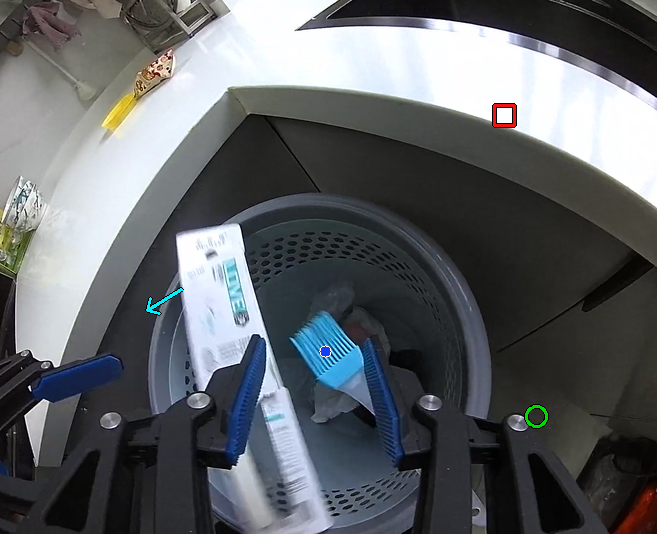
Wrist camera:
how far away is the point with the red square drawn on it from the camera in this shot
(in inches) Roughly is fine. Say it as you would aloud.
four inches
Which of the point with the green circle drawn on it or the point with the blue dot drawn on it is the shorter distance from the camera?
the point with the blue dot drawn on it
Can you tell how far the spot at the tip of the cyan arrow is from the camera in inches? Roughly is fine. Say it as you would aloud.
ten inches
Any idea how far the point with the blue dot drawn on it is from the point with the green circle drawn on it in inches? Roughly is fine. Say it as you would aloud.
thirty inches
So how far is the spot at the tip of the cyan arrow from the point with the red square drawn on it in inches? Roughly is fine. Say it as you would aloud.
thirteen inches
